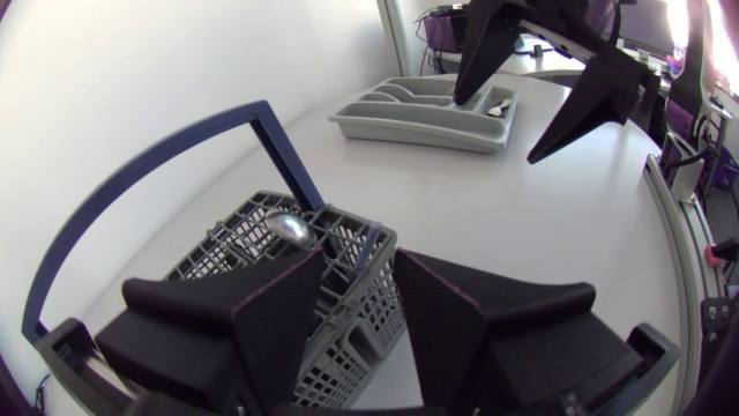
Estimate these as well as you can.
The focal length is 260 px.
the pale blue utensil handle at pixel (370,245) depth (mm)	144
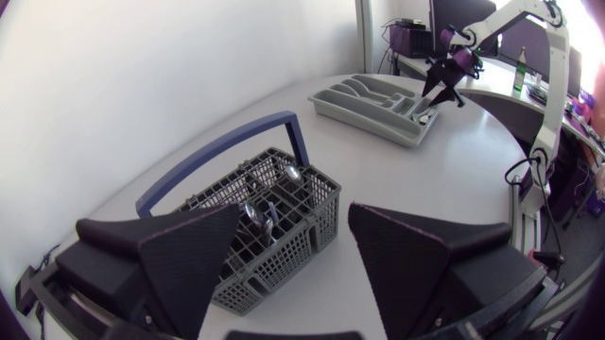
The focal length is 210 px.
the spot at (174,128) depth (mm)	622
